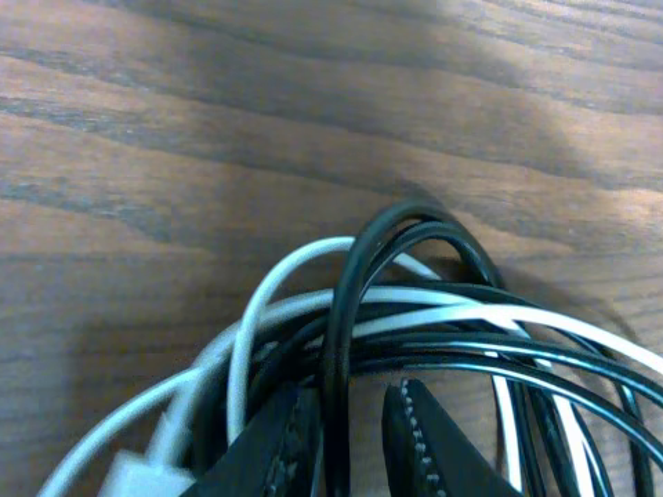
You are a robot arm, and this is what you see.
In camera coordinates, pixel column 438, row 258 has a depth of 11 cm.
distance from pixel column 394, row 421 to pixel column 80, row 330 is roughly 7 cm
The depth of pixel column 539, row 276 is 13 cm.
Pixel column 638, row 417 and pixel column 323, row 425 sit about 10 cm from each other.
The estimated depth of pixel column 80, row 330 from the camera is 9 cm.
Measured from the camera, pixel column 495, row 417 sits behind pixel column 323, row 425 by 3 cm.
